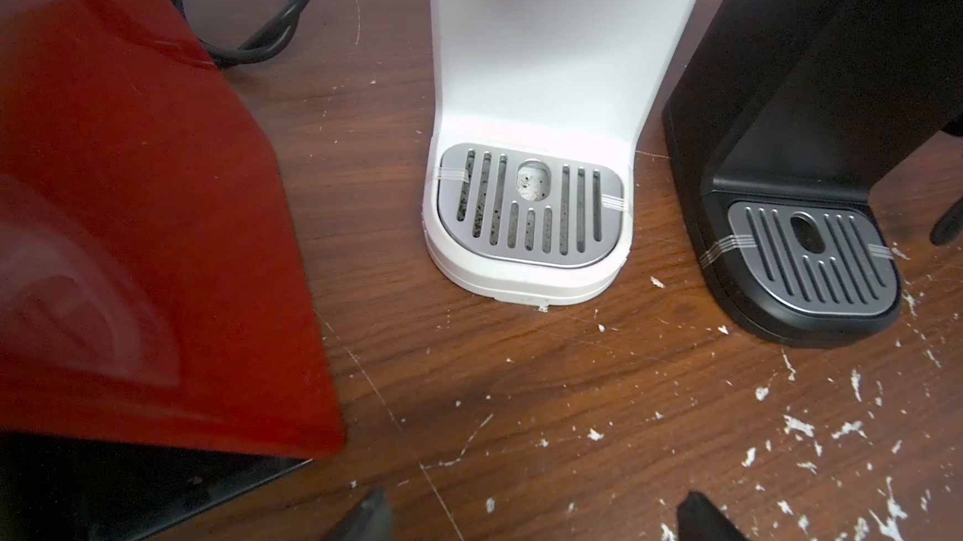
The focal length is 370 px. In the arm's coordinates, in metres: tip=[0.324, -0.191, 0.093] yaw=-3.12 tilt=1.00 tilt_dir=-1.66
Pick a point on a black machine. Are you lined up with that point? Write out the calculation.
Black machine: at (871, 27)
Where the gripper would land, going straight down: (500, 492)
Error right in the image ≈ 0.143 m
Error up in the image ≈ 0.164 m
Image right, in the arm's axes = (cos(yaw), sin(yaw)) = (cos(-3.12), sin(-3.12)) = (-1.000, -0.022)
Image up, in the arm's axes = (-sin(yaw), cos(yaw)) = (0.022, -1.000)
Move = error right * image right + error up * image up = 0.143 * (-1.000, -0.022) + 0.164 * (0.022, -1.000) = (-0.139, -0.167) m
Goal = tip + move = (0.324, -0.191) + (-0.139, -0.167) = (0.185, -0.358) m
Distance to move = sqrt((-0.139)^2 + (-0.167)^2) = 0.217 m
Lined up (within 0.02 m)? 0.217 >= 0.02, so no
